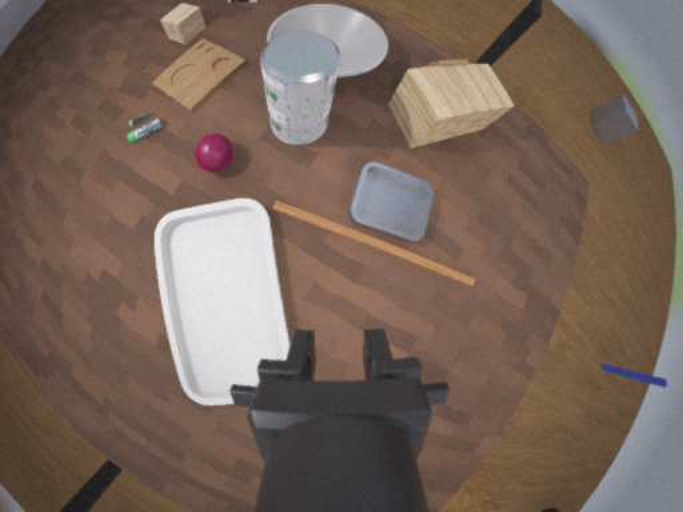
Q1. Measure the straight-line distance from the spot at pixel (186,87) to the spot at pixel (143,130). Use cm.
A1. 7.8

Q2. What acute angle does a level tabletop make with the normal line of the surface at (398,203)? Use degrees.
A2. 90

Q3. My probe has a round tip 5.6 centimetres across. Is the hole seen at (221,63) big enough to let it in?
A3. no

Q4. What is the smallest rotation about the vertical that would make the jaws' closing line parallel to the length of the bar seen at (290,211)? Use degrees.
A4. 20

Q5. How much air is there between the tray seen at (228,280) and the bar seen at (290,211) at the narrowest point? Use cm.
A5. 0.8

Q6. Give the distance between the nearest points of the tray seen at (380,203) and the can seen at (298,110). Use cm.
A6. 6.3

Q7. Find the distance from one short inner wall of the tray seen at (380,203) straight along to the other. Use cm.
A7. 7.6

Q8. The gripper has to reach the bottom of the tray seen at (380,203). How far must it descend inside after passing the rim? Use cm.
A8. 1.5

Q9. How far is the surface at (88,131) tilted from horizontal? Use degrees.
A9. 0

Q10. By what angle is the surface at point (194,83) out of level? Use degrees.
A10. 6

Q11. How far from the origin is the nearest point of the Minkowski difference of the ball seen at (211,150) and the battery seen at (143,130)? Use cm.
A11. 8.0

